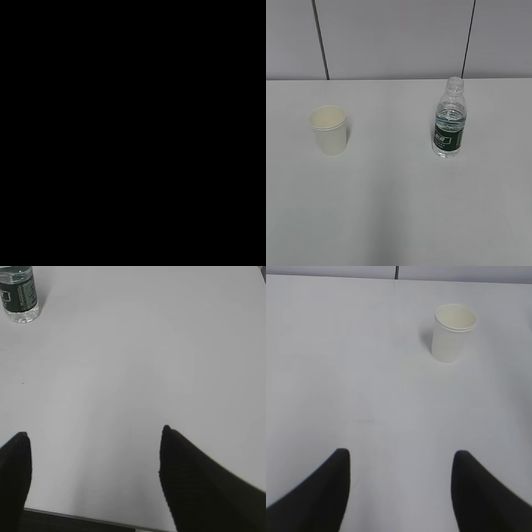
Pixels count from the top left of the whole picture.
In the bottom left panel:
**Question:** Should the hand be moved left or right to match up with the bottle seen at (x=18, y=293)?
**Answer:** Left.

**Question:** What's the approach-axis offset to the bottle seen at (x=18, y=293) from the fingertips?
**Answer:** 33.8 cm.

